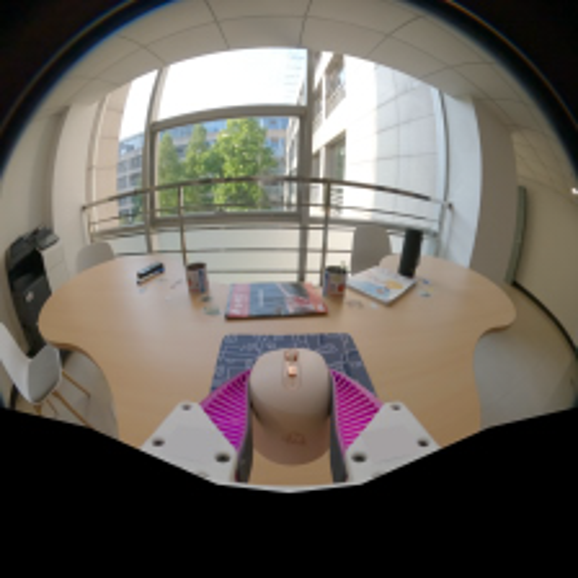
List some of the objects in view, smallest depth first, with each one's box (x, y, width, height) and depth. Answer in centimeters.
dark blue mouse pad: [212, 333, 162, 59], 47.5 cm
magazine: [224, 284, 104, 33], 66.3 cm
mug: [186, 263, 23, 31], 66.6 cm
mug: [323, 266, 23, 31], 67.8 cm
magazine: [348, 266, 67, 38], 78.8 cm
black cylindrical bottle: [397, 230, 26, 49], 83.5 cm
white chair: [351, 224, 41, 50], 162.2 cm

